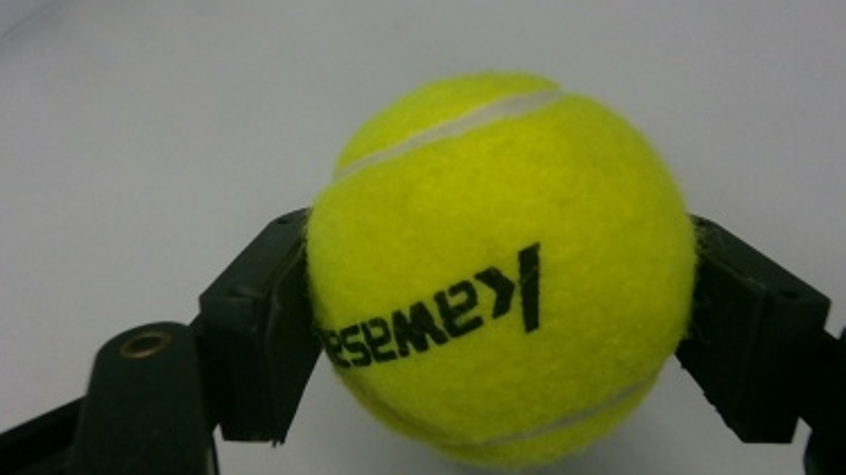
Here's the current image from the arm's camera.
Q1. is the tennis ball over 1 inch wide
A1. yep

